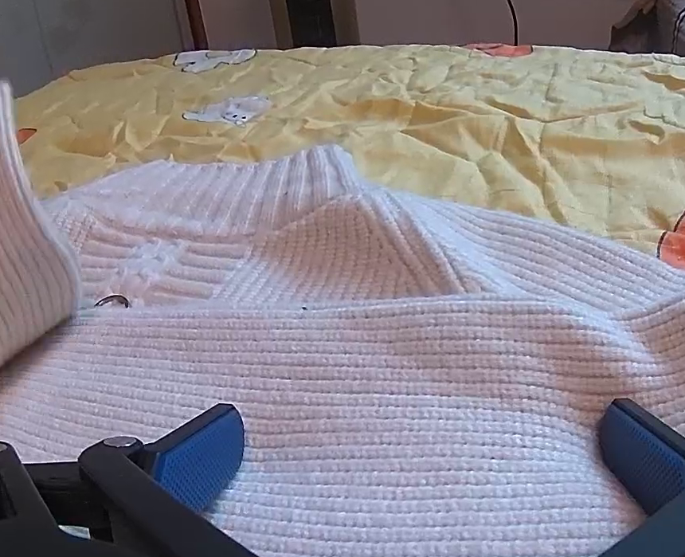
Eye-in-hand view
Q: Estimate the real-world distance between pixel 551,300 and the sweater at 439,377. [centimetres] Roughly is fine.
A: 4 cm
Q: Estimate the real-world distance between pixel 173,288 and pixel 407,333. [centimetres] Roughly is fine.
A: 11 cm
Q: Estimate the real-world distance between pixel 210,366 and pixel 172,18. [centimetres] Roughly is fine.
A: 142 cm
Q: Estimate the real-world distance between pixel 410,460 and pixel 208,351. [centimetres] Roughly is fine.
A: 7 cm
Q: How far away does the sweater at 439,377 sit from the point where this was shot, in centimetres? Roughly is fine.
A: 15 cm
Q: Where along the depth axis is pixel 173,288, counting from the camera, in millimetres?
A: 228 mm
